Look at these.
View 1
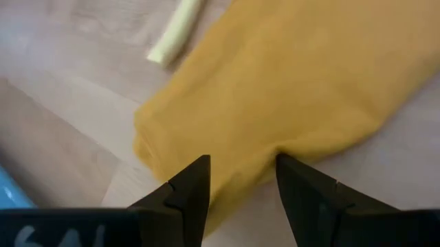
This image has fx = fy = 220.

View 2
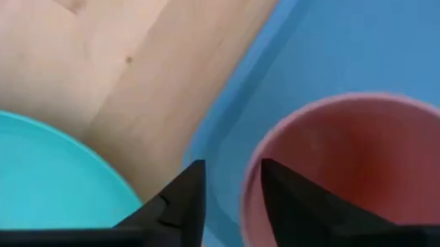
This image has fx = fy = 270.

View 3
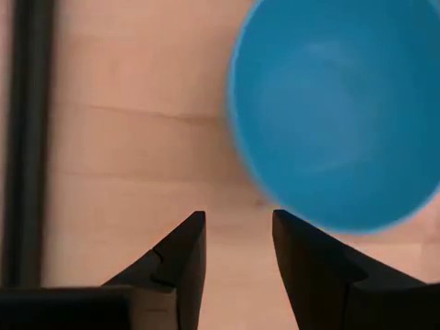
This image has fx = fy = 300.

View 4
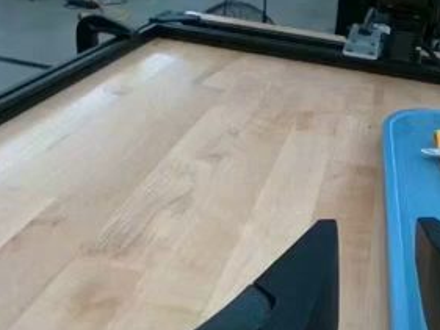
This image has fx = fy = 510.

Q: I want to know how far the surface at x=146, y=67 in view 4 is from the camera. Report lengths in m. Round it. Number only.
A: 0.68
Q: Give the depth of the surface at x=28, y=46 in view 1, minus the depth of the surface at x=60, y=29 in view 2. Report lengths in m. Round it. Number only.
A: 0.12
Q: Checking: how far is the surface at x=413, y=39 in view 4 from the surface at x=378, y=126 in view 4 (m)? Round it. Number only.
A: 0.22
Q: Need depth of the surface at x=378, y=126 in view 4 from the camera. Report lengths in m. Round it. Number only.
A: 0.55
